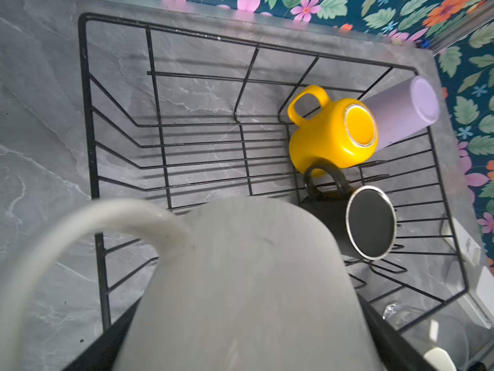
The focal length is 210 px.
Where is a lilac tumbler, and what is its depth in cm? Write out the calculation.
Location: (403, 108)
Edges: (390, 87), (411, 134)
Apparent size = √((411 - 390)² + (134 - 87)²) = 51 px
Physical size ≈ 6.4 cm
Depth = focal length · physical size / apparent size = 210 · 6.4 / 51 = 26.4 cm
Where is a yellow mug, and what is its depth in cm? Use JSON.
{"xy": [337, 136], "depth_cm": 24.3}
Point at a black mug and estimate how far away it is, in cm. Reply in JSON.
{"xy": [357, 216], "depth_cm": 23.7}
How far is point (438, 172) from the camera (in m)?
0.324
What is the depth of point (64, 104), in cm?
25.1
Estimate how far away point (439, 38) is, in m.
0.592
